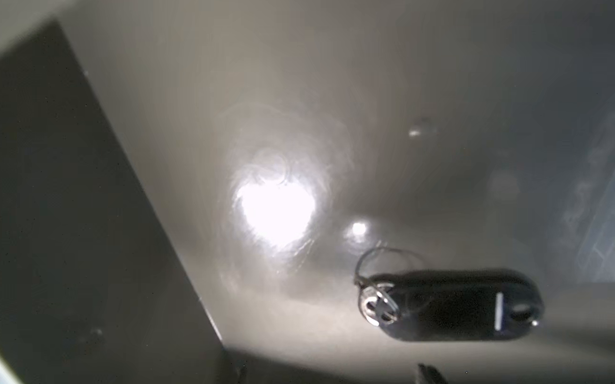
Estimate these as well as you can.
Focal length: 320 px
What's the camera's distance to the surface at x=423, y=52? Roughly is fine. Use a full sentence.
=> The distance between the lens and the surface at x=423, y=52 is 8 centimeters.
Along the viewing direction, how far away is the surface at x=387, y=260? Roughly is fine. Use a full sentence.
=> The distance between the lens and the surface at x=387, y=260 is 11 centimeters.
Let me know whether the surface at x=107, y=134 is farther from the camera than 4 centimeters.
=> yep
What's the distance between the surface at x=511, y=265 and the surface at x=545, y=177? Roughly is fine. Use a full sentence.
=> Going straight from the surface at x=511, y=265 to the surface at x=545, y=177 covers 3 centimeters.
